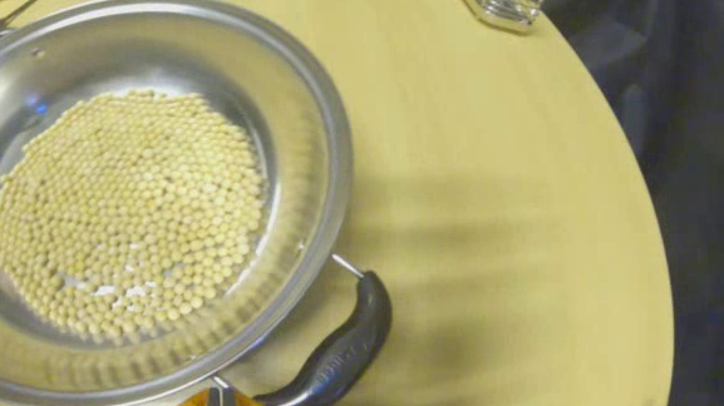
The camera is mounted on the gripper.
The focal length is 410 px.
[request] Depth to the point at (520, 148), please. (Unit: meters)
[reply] 0.323
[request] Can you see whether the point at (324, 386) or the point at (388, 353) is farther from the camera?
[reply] point at (388, 353)
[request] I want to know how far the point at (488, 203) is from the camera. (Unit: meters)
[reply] 0.285
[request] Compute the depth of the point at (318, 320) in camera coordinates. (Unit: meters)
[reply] 0.214
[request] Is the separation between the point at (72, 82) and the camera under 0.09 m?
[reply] No
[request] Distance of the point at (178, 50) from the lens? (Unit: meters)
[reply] 0.241
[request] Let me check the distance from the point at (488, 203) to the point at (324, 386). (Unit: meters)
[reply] 0.188
